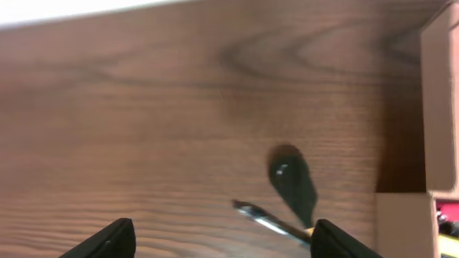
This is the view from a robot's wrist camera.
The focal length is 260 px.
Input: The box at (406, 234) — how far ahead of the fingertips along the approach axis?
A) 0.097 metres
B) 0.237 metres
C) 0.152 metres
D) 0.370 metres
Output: A)
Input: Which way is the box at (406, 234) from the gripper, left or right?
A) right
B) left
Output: A)
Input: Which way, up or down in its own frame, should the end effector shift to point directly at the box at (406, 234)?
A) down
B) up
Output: A)
